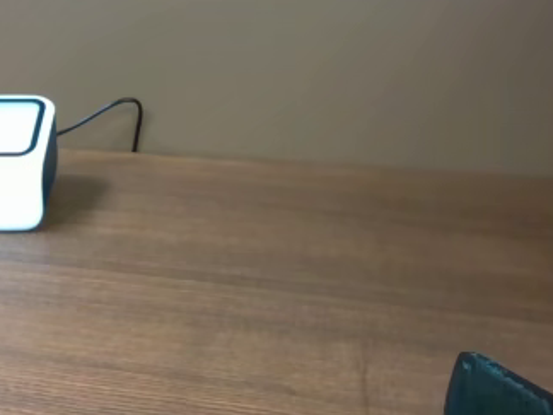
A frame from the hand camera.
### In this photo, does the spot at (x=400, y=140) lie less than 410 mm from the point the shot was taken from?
no

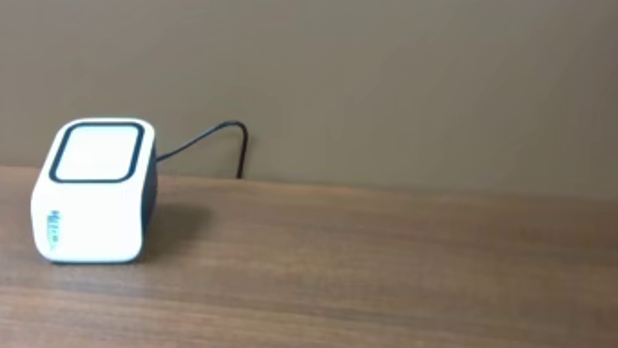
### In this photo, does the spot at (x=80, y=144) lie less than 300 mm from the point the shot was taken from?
no

